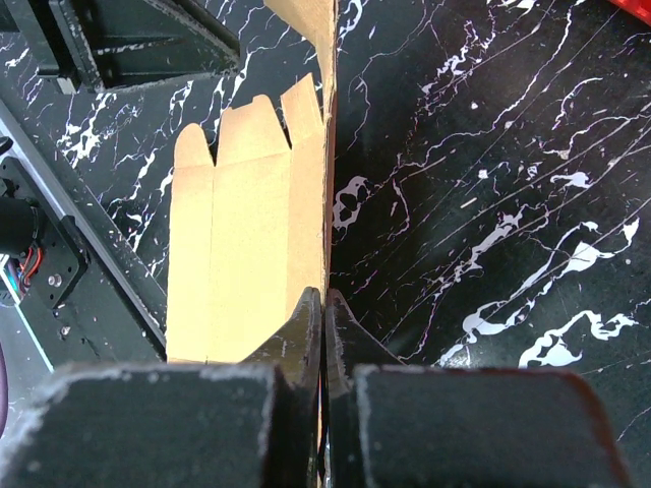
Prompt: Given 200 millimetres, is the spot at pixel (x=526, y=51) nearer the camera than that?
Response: No.

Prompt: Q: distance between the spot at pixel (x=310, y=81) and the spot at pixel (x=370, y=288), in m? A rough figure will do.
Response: Roughly 0.17 metres.

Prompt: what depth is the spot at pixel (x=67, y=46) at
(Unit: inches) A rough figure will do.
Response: Roughly 8 inches.

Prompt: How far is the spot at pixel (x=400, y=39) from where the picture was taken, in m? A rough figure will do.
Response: Roughly 0.30 metres.

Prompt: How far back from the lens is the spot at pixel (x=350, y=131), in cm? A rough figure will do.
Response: Roughly 31 centimetres.

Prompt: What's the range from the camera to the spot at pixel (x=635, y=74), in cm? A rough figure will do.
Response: Roughly 24 centimetres.

